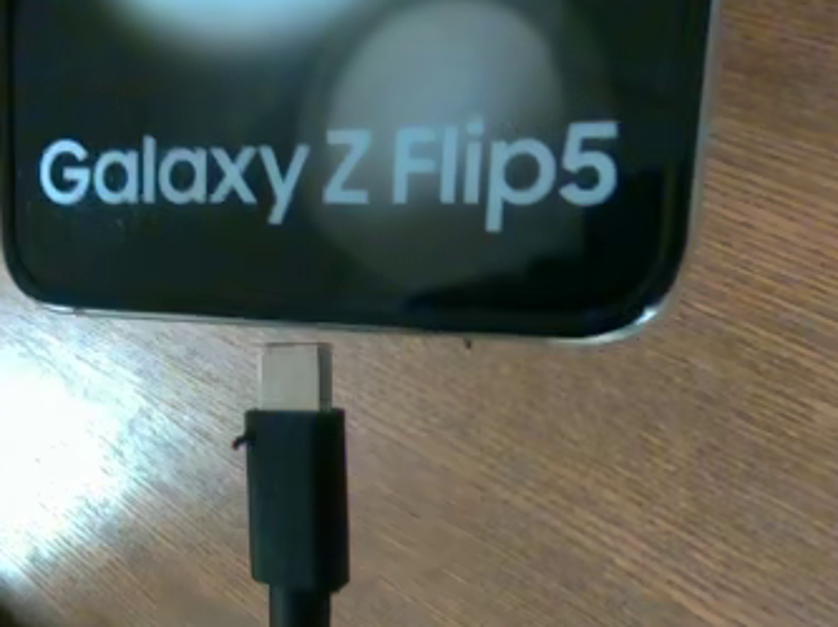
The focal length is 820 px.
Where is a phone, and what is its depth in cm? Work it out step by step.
Position in the image: (358, 139)
Edges: (1, 146), (700, 146)
Span in the image = 700 - 1 = 699 px
Real span ~ 6.6 cm
Depth = focal length * real span / span in the image = 820 * 6.6 / 699 = 7.7 cm
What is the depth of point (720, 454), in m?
0.204
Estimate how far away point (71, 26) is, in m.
0.079
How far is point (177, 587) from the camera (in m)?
0.283
